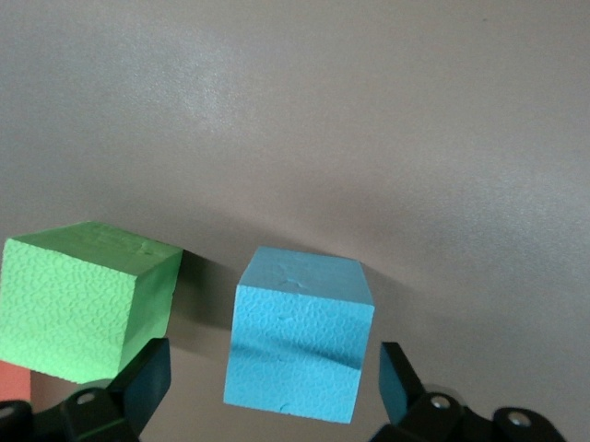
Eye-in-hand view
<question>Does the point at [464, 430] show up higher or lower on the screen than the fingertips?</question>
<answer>The point at [464, 430] is lower in the image.</answer>
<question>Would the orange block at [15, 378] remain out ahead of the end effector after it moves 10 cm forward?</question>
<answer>no</answer>
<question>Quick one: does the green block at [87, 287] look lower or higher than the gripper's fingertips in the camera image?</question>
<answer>In the camera image, the green block at [87, 287] appears higher than the gripper's fingertips.</answer>
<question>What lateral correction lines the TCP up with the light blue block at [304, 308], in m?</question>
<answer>Just about 0.013 m to the right.</answer>
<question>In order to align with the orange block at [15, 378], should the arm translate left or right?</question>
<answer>It's left for the orange block at [15, 378].</answer>
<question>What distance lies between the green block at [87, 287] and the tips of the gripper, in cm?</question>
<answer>Roughly 9.0 cm.</answer>
